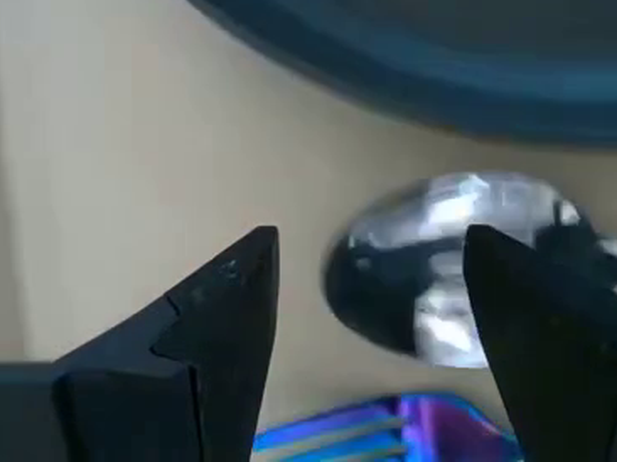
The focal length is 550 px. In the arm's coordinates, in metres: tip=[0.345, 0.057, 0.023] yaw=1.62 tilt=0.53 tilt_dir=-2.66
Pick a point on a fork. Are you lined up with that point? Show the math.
Fork: at (397, 427)
Spot straight below the gripper: (390, 254)
Error right in the picture ≈ 0.000 m
Error up in the picture ≈ -0.042 m
Picture right, in the arm's axes = (cos(yaw), sin(yaw)) = (cos(1.62), sin(1.62)) = (-0.049, 0.999)
Picture up, in the arm's axes = (-sin(yaw), cos(yaw)) = (-0.999, -0.049)
Move = error right · picture right + error up · picture up = 0.000 · (-0.049, 0.999) + (-0.042) · (-0.999, -0.049) = (0.042, 0.002) m
New position = tip + move = (0.345, 0.057) + (0.042, 0.002) = (0.387, 0.059) m
Length of the move = √(0.042² + 0.002²) = 0.042 m
Lined up (within 0.02 m)? 0.042 ≥ 0.02, so no
